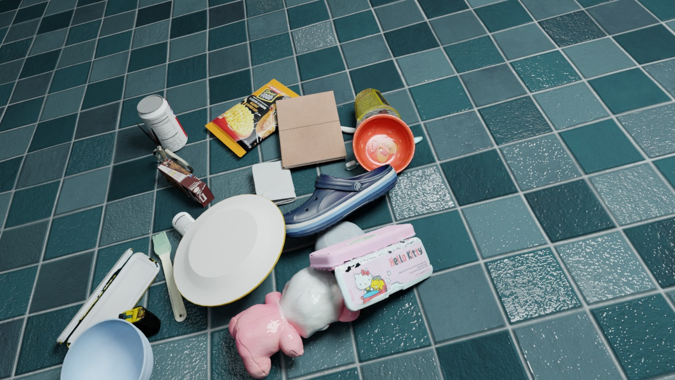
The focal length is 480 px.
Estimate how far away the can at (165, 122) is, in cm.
114.9
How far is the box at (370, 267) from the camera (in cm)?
83.1
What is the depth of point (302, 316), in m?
0.772
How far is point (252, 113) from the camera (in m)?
1.168
